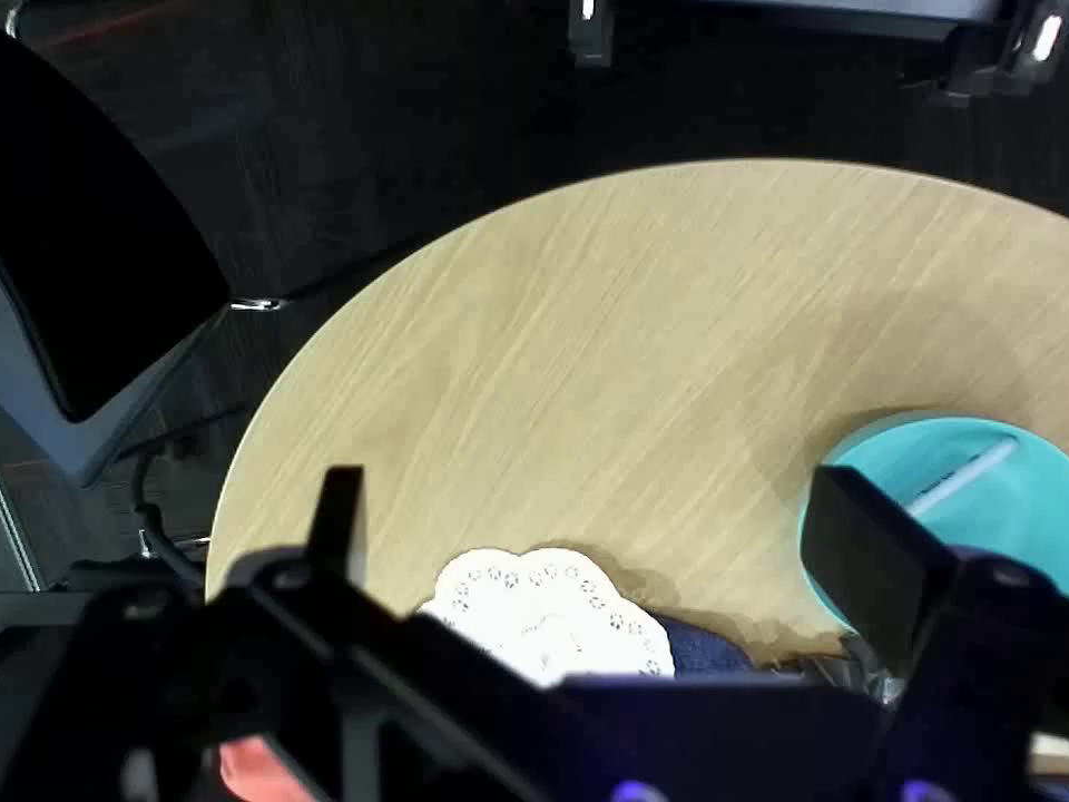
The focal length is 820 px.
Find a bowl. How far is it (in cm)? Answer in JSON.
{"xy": [1051, 529], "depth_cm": 52.5}
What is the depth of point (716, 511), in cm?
61.0
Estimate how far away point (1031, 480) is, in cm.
52.4
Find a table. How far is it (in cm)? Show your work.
Location: (601, 324)
Edge pixels: (670, 166), (670, 612)
Apparent size = 612 - 166 = 446 px
Physical size: about 33.7 cm
Distance from the camera = focal length * physical size / apparent size = 820 * 33.7 / 446 = 62.0 cm
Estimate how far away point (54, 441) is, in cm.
105.1
